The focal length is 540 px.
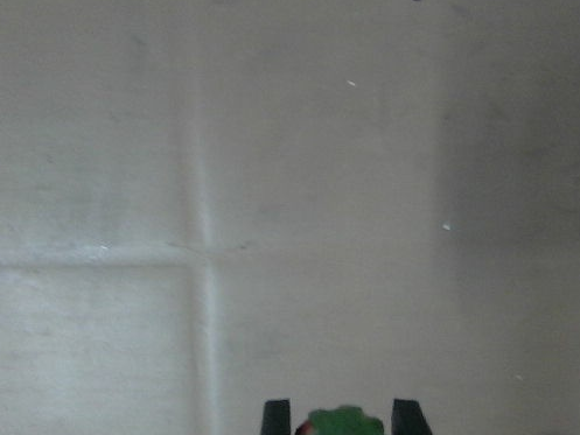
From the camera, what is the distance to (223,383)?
11.16 inches

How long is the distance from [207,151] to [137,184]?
0.039m

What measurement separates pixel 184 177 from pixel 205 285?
0.181 feet

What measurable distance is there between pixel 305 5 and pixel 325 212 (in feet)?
0.322

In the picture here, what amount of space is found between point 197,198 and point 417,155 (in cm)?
11.0

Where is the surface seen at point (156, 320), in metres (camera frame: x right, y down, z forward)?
(-0.069, 0.053, 0.280)

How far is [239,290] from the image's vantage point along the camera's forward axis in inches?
10.89

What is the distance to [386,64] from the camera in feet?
0.853

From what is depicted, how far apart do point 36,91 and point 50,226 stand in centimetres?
6.6

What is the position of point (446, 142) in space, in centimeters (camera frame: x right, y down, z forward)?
(7.6, -3.6, 26.4)

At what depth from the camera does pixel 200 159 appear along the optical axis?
26.8cm

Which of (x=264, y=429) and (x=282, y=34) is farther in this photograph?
(x=282, y=34)

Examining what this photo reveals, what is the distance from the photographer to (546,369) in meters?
0.279

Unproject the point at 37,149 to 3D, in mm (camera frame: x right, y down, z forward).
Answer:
(-123, -33, 269)

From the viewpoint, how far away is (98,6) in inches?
10.21

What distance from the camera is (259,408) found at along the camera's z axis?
0.935 feet

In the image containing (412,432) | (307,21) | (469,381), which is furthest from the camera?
(469,381)

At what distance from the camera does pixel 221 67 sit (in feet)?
0.859

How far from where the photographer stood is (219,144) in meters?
0.267

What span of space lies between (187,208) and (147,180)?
0.024 m

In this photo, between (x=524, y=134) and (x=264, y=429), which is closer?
(x=264, y=429)

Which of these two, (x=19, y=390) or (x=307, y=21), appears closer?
(x=307, y=21)

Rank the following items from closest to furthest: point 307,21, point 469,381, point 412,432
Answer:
point 412,432 < point 307,21 < point 469,381
